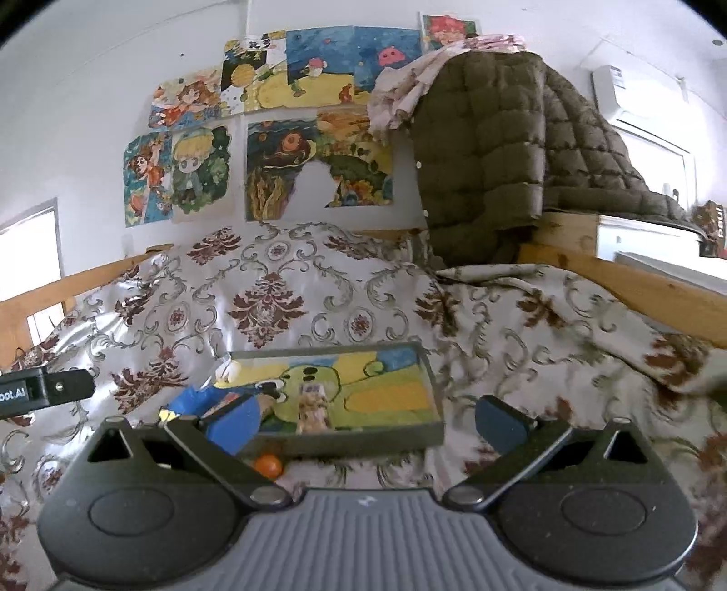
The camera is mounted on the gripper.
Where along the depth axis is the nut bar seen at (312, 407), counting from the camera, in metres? Around 0.394 metres
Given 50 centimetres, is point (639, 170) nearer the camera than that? Nope
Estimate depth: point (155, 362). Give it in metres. Around 0.557 metres
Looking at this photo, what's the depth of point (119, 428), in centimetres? Around 6.7 centimetres
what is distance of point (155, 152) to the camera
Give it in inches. Around 40.3 inches
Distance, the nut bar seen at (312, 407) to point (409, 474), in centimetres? Around 14.6 centimetres
